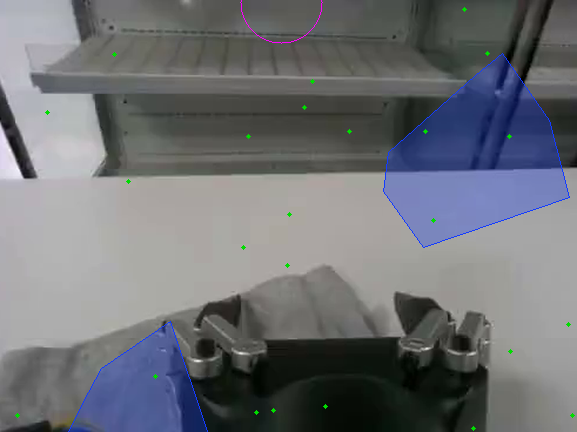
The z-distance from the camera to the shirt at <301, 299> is 23 cm.
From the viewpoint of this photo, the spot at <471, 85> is 86 cm away.
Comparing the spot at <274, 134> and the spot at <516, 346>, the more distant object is the spot at <274, 134>.
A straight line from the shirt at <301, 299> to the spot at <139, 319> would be 9 cm long.
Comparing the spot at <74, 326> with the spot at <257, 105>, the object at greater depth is the spot at <257, 105>.
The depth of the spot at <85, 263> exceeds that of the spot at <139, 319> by 4 cm.
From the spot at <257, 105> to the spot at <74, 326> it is 107 cm.
